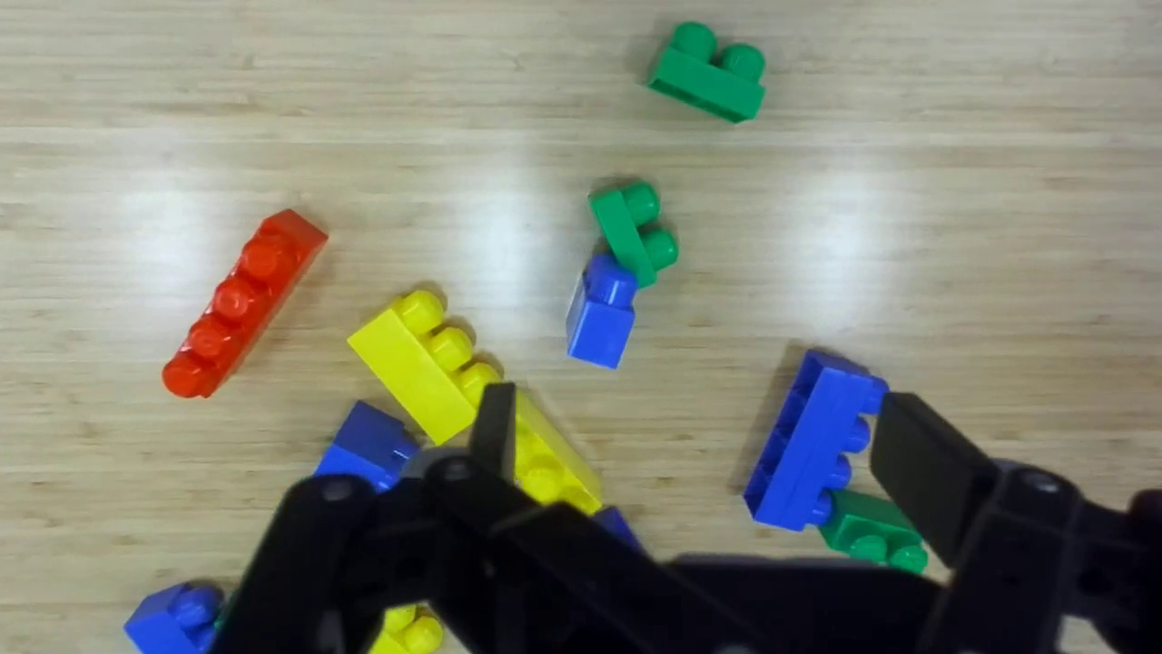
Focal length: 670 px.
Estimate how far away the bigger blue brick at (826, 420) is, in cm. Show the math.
Physical size ≈ 12.8 cm
Endpoints: (780, 526), (852, 364)
Apparent size = √((852 - 780)² + (526 - 364)²) = 177 px
Depth = focal length × physical size / apparent size = 670 × 12.8 / 177 = 48.5 cm
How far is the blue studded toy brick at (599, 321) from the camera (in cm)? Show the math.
Physical size ≈ 6.3 cm
Endpoints: (586, 361), (619, 264)
Apparent size = √((619 - 586)² + (361 - 264)²) = 102 px
Depth = focal length × physical size / apparent size = 670 × 6.3 / 102 = 41.4 cm
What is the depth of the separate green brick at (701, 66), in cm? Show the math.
Physical size ≈ 6.3 cm
Endpoints: (662, 50), (764, 94)
Apparent size = √((764 - 662)² + (94 - 50)²) = 111 px
Depth = focal length × physical size / apparent size = 670 × 6.3 / 111 = 38.0 cm
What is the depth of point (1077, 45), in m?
0.405
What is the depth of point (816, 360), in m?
0.450
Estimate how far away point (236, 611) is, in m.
0.083
